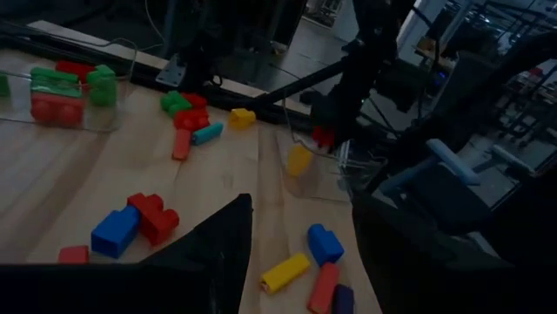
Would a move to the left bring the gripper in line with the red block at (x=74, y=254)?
yes

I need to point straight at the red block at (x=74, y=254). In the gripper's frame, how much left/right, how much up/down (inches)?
left 8.9; down 5.4

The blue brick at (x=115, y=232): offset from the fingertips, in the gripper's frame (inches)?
left 7.6; down 4.9; forward 6.5

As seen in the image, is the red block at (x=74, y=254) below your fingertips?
yes

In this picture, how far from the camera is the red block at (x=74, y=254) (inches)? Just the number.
11.5

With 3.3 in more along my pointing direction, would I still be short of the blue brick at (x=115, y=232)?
yes

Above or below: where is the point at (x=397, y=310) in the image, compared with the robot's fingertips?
below

